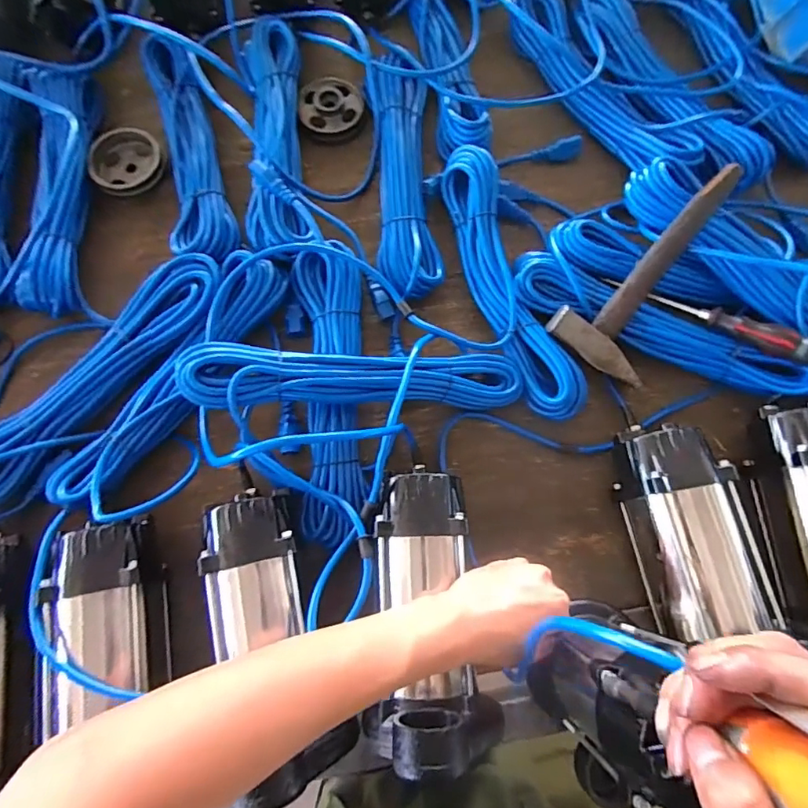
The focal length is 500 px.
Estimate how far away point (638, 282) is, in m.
0.52
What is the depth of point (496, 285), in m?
0.56
